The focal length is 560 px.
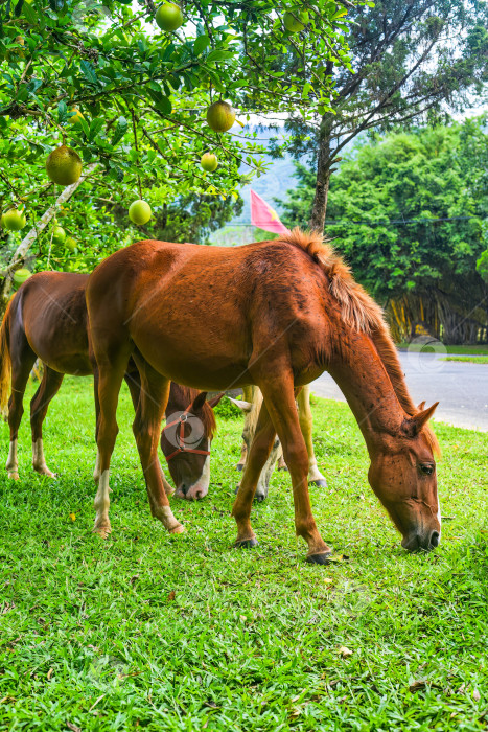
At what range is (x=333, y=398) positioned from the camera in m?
12.6

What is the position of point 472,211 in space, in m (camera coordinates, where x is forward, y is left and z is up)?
(26.81, -10.97, 7.39)

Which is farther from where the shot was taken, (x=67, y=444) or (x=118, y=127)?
(x=67, y=444)

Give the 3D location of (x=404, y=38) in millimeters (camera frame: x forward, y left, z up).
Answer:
(8258, -2376, 4837)

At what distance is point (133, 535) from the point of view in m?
3.95

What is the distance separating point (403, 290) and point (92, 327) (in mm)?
28020

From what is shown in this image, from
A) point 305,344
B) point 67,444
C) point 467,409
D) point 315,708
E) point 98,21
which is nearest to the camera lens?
point 315,708

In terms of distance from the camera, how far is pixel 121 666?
234 centimetres

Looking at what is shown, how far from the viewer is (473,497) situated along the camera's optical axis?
4664mm

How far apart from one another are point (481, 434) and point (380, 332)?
4.72 metres

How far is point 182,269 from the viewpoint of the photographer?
3.78 m

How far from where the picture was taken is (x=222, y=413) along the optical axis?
9.61 m

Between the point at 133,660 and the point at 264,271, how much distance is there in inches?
85.0

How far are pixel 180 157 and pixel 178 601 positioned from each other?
3.86m

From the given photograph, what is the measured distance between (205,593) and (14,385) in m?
3.59

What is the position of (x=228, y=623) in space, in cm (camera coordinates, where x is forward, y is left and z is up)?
(263, 7, -121)

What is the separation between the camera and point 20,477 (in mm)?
5426

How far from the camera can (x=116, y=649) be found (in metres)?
2.45

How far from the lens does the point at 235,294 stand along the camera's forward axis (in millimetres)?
3418

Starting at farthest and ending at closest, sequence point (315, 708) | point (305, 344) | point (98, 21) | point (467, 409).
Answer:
point (467, 409)
point (98, 21)
point (305, 344)
point (315, 708)

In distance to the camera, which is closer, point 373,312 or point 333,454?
point 373,312

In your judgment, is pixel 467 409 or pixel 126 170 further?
pixel 467 409

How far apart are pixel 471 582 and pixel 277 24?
340cm
